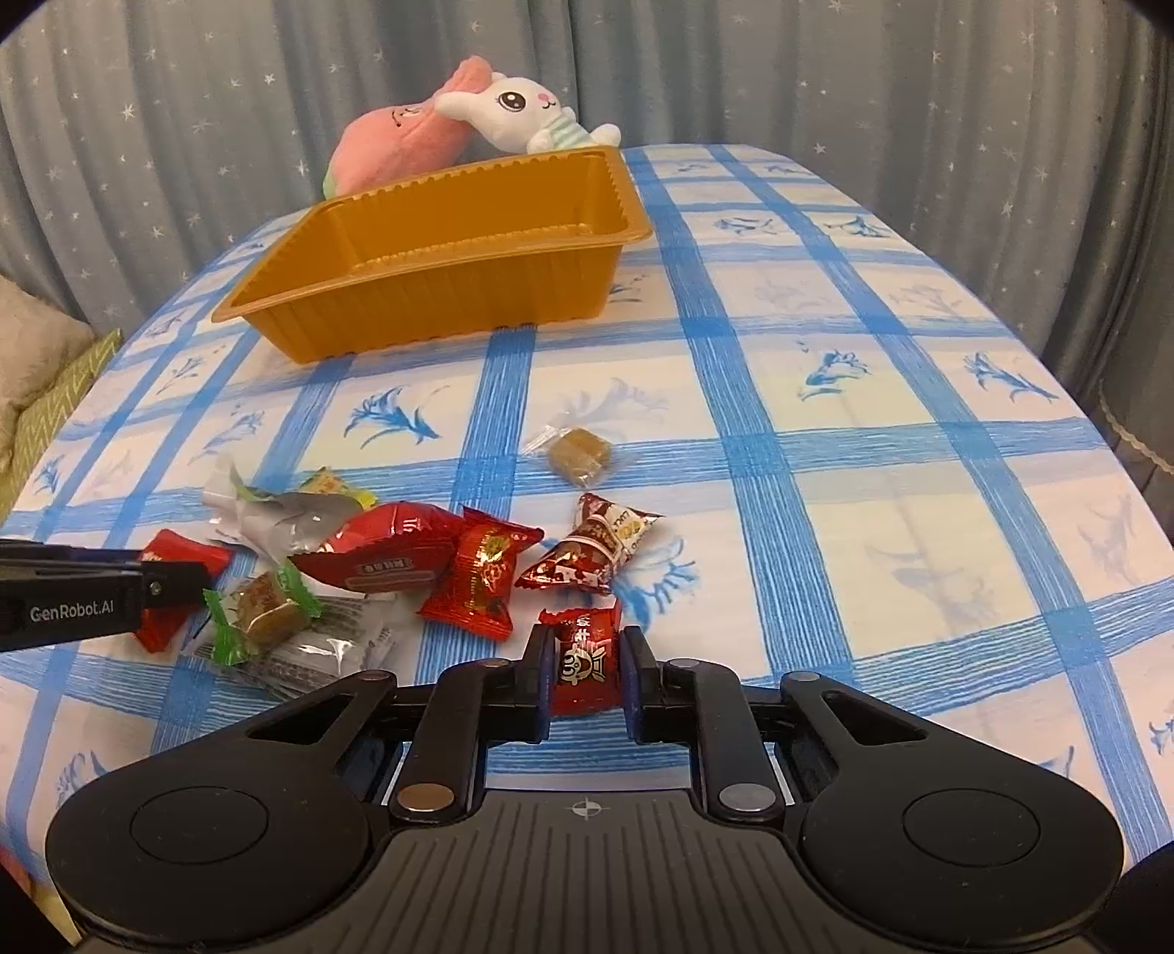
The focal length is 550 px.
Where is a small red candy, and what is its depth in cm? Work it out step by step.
Location: (585, 660)
Edge pixels: (579, 608), (593, 714)
Apparent size = sqrt((593 - 579)^2 + (714 - 608)^2) = 107 px
Physical size: about 2.7 cm
Depth = focal length * physical size / apparent size = 550 * 2.7 / 107 = 13.9 cm
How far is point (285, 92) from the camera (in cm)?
56.0
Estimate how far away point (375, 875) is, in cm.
4.2
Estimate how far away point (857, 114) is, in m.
0.607
